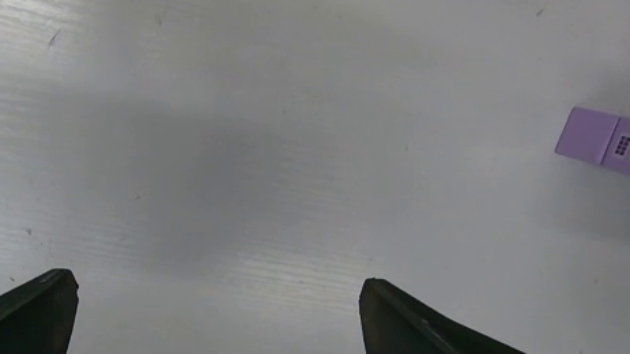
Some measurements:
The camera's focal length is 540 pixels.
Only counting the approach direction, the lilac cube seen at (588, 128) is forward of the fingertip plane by 167 mm.
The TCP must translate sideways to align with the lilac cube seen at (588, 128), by 216 mm to the right.
